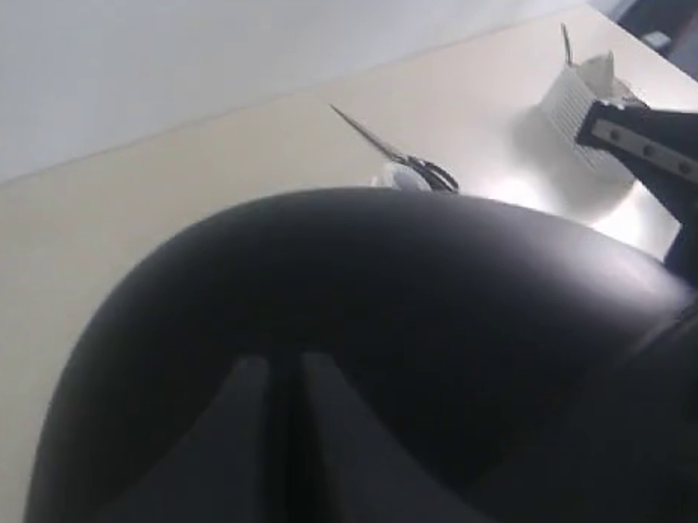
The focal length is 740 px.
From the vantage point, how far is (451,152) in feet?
3.35

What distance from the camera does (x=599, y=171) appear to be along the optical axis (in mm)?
1179

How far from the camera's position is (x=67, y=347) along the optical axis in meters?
0.56

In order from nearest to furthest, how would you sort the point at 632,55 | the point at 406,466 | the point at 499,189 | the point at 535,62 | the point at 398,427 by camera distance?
the point at 406,466
the point at 398,427
the point at 499,189
the point at 535,62
the point at 632,55

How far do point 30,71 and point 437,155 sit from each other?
576 millimetres

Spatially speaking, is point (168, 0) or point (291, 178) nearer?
point (168, 0)

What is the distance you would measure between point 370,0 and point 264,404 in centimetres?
87.5

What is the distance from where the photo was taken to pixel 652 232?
1.11 meters

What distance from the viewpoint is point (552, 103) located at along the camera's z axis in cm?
125.7

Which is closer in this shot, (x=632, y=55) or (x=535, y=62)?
(x=535, y=62)

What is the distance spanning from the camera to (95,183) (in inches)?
27.02

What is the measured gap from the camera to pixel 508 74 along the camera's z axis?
1.30 metres

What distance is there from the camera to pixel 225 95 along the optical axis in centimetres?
80.9

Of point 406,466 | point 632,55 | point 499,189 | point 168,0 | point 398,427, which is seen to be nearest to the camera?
point 406,466

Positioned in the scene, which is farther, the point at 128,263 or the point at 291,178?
the point at 291,178

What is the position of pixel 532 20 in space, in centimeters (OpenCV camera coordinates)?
(37.7, -49.8, 155.9)

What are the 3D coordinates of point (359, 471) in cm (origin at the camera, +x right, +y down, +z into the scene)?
(0.1, 2.3, 8.1)

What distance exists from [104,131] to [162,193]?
0.261 feet

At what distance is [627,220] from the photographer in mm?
1106

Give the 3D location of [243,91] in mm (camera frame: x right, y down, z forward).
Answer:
(-120, -194, 834)

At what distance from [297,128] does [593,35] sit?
1.04 meters

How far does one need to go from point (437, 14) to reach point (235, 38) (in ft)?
1.56

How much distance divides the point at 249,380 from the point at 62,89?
55.9 cm
